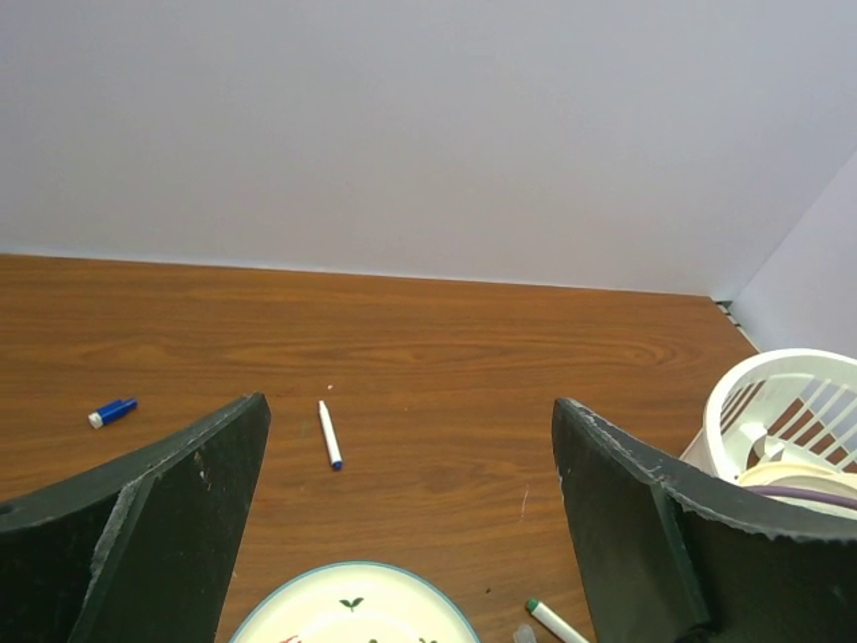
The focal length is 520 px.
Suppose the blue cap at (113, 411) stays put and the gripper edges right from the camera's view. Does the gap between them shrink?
No
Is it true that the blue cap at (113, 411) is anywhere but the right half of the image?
Yes
